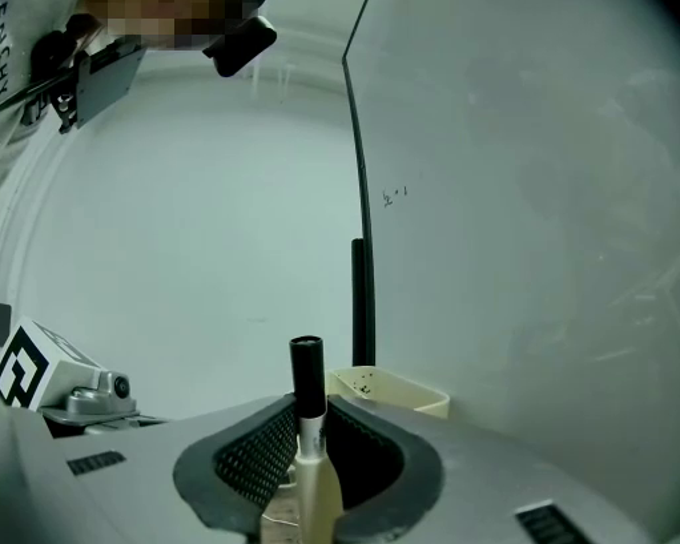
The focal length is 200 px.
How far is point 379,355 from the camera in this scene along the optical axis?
0.223 meters

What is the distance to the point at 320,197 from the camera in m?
1.521

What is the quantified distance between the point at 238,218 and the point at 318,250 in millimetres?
595

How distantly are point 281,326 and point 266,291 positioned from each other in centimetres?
24.1

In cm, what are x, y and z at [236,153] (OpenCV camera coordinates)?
(-77.2, -94.3, 133.4)

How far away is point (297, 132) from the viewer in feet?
5.326

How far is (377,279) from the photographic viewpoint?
0.253 m

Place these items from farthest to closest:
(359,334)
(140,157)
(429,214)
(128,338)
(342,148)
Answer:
(342,148), (140,157), (128,338), (359,334), (429,214)

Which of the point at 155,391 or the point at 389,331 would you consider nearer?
the point at 389,331

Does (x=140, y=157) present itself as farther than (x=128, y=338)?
Yes

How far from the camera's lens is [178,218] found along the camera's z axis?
3.456ft

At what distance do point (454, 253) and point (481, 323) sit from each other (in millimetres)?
60

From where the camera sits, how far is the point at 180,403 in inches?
32.12

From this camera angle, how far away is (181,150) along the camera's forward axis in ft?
3.757

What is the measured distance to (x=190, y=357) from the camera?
3.016ft

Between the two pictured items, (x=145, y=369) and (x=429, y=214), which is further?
(x=145, y=369)

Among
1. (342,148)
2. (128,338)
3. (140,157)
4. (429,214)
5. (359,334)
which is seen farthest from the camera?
(342,148)

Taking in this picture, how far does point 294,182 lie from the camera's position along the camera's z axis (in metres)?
1.477

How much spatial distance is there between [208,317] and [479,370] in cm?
127.8

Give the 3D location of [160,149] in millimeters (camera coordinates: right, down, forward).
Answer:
(-1315, -984, 1064)

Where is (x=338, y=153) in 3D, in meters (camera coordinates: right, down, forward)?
(0.009, -1.067, 1.707)

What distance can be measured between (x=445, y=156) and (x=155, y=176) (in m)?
1.721

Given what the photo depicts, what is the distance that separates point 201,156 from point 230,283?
102.8 cm
